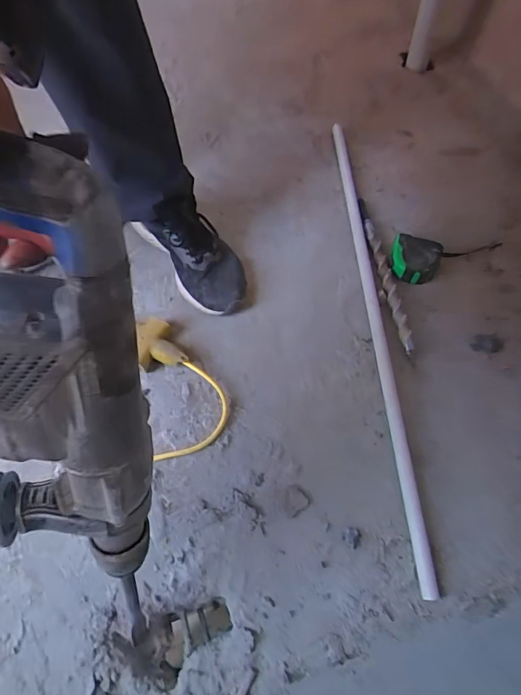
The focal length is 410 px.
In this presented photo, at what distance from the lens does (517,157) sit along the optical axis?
2.472ft

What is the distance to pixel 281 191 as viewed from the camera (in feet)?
2.731

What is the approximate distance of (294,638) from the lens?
49.8 cm

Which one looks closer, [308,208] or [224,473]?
[224,473]

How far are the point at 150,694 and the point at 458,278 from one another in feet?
2.789

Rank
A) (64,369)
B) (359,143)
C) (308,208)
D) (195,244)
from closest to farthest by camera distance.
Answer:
(64,369), (195,244), (308,208), (359,143)

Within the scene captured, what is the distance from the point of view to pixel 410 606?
0.506 m

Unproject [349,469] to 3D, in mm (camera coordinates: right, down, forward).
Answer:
(132, 180, 613)

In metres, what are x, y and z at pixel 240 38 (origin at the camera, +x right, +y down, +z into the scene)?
(-0.053, -0.819, 1.099)

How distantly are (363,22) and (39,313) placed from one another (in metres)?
1.301

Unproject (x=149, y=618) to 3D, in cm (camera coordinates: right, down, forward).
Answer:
(-13.8, 33.9, 51.8)

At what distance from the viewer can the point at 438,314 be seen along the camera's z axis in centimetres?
97.1

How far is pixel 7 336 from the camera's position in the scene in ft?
0.775

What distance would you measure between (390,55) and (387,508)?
1.102 meters

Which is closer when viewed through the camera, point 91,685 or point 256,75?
point 91,685

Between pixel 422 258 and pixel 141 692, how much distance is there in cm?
73.3

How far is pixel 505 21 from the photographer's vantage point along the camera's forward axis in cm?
85.8

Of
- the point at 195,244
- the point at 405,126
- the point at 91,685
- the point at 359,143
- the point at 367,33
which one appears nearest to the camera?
the point at 91,685

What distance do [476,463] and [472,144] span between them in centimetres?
67.2

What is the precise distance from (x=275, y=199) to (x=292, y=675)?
76.0cm

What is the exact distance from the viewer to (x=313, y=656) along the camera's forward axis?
1.597 ft

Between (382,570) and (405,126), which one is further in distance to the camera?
(405,126)

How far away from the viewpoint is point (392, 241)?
0.735m
